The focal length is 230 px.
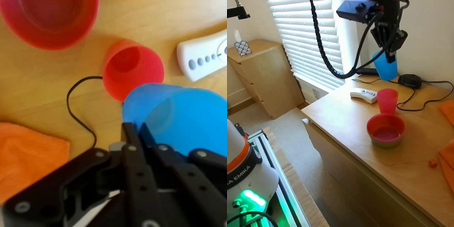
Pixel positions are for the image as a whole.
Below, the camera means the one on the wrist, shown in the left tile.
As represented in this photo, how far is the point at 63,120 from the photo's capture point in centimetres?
41.0

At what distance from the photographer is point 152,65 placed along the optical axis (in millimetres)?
343

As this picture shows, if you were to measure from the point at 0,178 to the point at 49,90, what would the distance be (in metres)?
0.16

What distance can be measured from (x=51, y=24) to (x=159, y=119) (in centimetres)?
20.7

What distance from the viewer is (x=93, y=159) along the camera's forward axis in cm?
11.4

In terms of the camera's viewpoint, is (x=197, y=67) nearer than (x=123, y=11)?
No

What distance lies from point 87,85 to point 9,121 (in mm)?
157

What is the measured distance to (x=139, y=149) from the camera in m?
0.13

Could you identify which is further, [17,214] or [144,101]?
[144,101]

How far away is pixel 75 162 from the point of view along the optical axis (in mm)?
111

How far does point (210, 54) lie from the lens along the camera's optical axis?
34.1cm

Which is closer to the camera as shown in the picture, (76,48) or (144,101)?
(144,101)

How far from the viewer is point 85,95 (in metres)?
0.39

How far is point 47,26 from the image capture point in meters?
0.32

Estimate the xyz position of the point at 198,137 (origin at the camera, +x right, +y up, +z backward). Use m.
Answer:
(0.071, -0.020, -0.206)

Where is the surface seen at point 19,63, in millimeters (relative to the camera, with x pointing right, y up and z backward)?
(-147, 79, -350)
